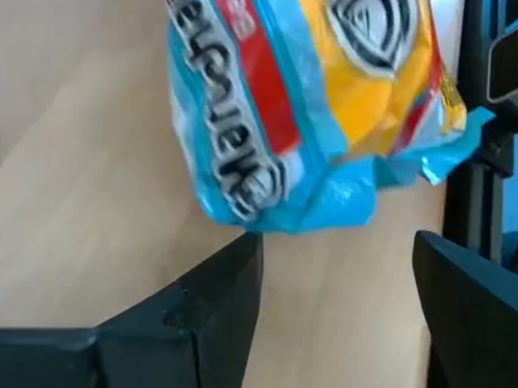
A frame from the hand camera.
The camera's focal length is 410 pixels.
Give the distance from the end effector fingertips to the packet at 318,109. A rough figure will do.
4cm.

